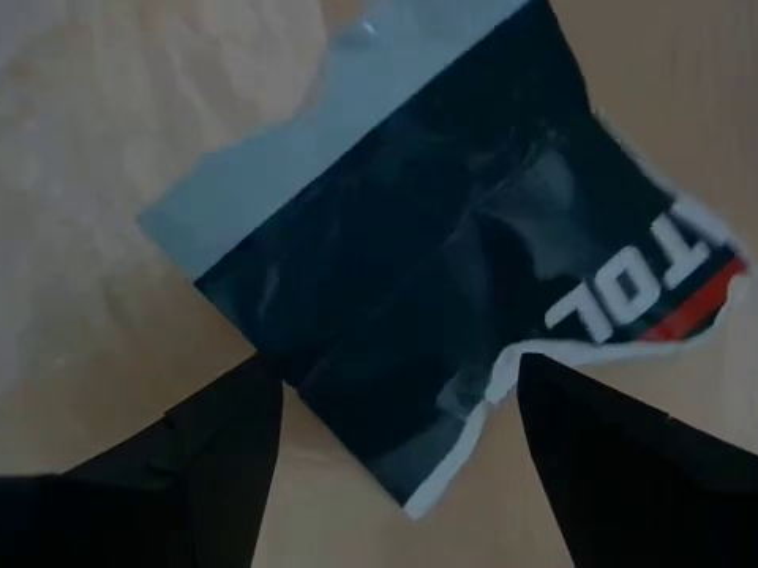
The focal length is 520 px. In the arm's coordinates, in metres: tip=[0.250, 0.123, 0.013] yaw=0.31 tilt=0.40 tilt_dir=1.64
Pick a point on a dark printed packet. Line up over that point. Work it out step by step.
Dark printed packet: at (480, 242)
Where the gripper would land: (381, 363)
Offset right in the image ≈ 0.026 m
Offset up in the image ≈ 0.031 m
Image right, in the arm's axes = (cos(yaw), sin(yaw)) = (cos(0.31), sin(0.31)) = (0.952, 0.305)
Image up, in the arm's axes = (-sin(yaw), cos(yaw)) = (-0.305, 0.952)
Move = offset right × image right + offset up × image up = 0.026 × (0.952, 0.305) + 0.031 × (-0.305, 0.952) = (0.015, 0.037) m
New position = tip + move = (0.250, 0.123) + (0.015, 0.037) = (0.265, 0.160) m
Distance to move = √(0.015² + 0.037²) = 0.040 m
Lined up before moving (within 0.02 m)? 0.040 ≥ 0.02, so no
